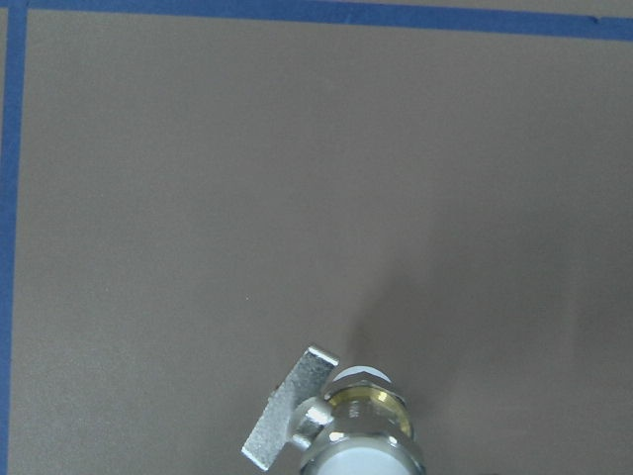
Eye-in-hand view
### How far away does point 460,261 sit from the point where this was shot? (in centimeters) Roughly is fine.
Approximately 21 centimeters

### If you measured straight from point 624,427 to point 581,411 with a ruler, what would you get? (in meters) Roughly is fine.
Approximately 0.02 meters

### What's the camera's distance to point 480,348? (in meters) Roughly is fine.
Approximately 0.22 meters

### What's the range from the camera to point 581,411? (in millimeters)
Approximately 213 millimeters

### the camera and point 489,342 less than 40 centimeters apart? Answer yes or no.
Yes

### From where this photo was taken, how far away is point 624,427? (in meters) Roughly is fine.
Approximately 0.21 meters

